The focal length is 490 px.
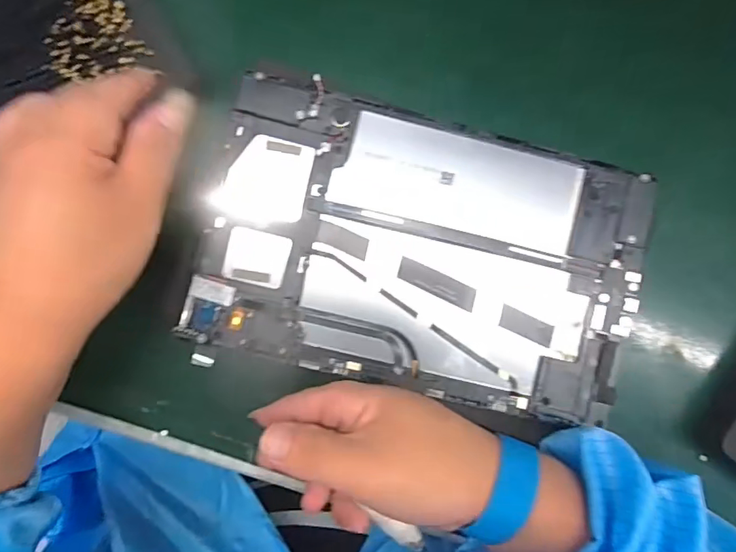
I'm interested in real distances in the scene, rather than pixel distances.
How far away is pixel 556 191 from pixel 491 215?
3.9 cm

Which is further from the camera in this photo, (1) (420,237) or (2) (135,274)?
(1) (420,237)

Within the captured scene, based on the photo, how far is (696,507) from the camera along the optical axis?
0.719ft

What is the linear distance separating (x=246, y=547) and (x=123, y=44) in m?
0.283

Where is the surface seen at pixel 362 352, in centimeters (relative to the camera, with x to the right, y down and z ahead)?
(-0.3, 4.2, 27.1)

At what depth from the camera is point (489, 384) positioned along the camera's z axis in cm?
27.0

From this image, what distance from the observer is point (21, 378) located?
0.208 meters

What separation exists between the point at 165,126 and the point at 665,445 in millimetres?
331

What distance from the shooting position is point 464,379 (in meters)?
0.270

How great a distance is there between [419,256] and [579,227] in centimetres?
9.4

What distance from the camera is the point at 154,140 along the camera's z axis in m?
0.226

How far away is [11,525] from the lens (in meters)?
0.211

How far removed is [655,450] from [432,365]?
15.8cm

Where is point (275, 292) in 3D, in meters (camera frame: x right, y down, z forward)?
(-0.050, 0.009, 0.270)

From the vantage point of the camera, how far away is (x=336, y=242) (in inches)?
10.69

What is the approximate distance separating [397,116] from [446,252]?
3.20 inches

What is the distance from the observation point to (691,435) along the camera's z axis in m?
0.286

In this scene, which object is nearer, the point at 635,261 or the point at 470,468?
the point at 470,468

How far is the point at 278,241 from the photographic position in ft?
0.892

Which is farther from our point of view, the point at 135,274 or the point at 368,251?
the point at 368,251

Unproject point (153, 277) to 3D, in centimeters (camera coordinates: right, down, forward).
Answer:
(-12.0, 0.1, 28.3)
